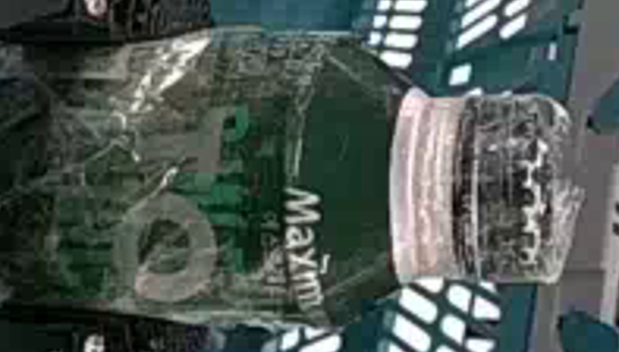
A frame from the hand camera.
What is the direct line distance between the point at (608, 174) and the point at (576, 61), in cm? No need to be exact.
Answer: 6 cm
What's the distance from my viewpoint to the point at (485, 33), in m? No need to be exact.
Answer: Its depth is about 0.34 m.
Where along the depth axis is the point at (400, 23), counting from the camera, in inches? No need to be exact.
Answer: I'd estimate 17 in.
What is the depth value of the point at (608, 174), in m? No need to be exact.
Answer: Approximately 0.25 m.
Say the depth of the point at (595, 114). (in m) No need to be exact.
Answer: Maybe 0.26 m.
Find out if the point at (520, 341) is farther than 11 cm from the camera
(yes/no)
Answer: Yes
